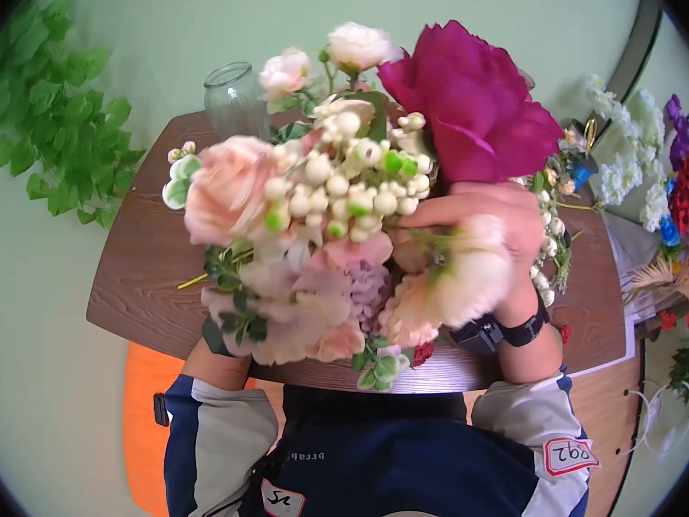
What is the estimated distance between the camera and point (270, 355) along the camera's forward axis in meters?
0.14

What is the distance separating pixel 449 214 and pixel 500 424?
0.964 feet

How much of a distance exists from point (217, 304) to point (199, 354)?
0.696 feet

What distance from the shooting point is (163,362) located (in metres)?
0.61

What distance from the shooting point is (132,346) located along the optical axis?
0.62 meters

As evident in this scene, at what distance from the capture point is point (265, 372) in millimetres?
317

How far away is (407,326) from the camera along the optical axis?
0.14m

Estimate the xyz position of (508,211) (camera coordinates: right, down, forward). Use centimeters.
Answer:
(8.7, -2.5, 11.8)

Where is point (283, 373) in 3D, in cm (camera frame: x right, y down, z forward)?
(-8.1, 15.3, 32.2)

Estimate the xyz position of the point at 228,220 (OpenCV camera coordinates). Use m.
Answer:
(-0.051, -0.017, 0.108)

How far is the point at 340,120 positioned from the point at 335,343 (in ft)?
0.40

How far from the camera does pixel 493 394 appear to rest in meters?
0.28

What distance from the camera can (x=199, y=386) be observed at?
0.26 m

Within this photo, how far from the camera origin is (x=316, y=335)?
0.14m

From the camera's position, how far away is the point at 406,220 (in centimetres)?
14.3
